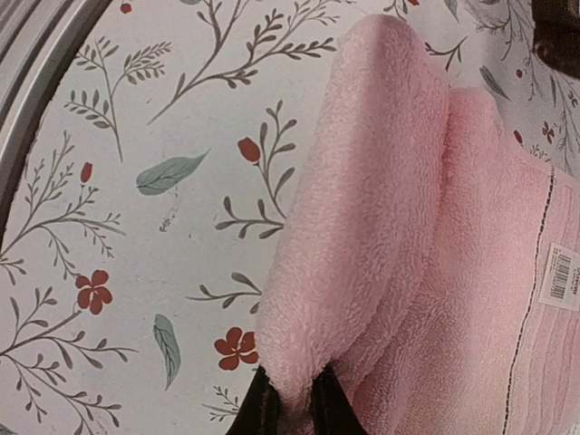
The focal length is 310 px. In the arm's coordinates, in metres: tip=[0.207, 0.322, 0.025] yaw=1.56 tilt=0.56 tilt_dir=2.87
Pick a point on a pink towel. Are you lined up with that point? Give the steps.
Pink towel: at (405, 278)
Where the gripper would land: (287, 354)
Offset right in the image ~ 0.038 m
Offset up in the image ~ 0.030 m
Image right, in the arm's axes = (cos(yaw), sin(yaw)) = (cos(1.56), sin(1.56)) = (0.011, 1.000)
Image up, in the arm's axes = (-sin(yaw), cos(yaw)) = (-1.000, 0.011)
Move = offset right * image right + offset up * image up = 0.038 * (0.011, 1.000) + 0.030 * (-1.000, 0.011) = (-0.030, 0.038) m
Goal = tip + move = (0.207, 0.322) + (-0.030, 0.038) = (0.177, 0.360) m
Length of the move = sqrt((-0.030)**2 + 0.038**2) = 0.048 m
Lined up (within 0.02 m)? 0.048 >= 0.02, so no
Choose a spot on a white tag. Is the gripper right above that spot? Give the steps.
White tag: at (555, 287)
Where the gripper would land: (287, 354)
Offset right in the image ~ 0.143 m
Offset up in the image ~ 0.014 m
Image right, in the arm's axes = (cos(yaw), sin(yaw)) = (cos(1.56), sin(1.56)) = (0.011, 1.000)
Image up, in the arm's axes = (-sin(yaw), cos(yaw)) = (-1.000, 0.011)
Move = offset right * image right + offset up * image up = 0.143 * (0.011, 1.000) + 0.014 * (-1.000, 0.011) = (-0.012, 0.143) m
Goal = tip + move = (0.207, 0.322) + (-0.012, 0.143) = (0.195, 0.465) m
Length of the move = sqrt((-0.012)**2 + 0.143**2) = 0.144 m
Lined up (within 0.02 m)? 0.144 >= 0.02, so no
